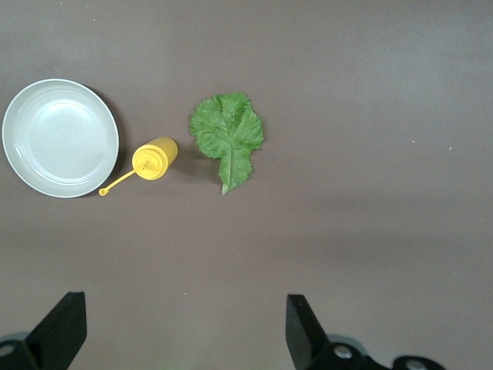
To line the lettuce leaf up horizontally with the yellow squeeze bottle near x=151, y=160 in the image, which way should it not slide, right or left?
right
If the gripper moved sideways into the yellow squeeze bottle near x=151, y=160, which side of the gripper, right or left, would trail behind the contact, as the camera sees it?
right
